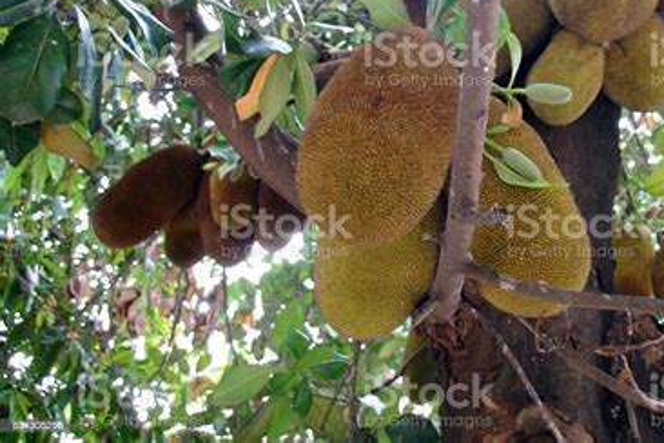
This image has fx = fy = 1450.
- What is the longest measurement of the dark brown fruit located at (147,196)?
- around 0.3 m
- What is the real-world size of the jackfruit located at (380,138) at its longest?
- Best guess, 0.4 m.
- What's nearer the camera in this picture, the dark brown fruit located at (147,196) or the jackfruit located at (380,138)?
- the jackfruit
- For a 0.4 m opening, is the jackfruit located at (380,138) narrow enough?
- Yes.
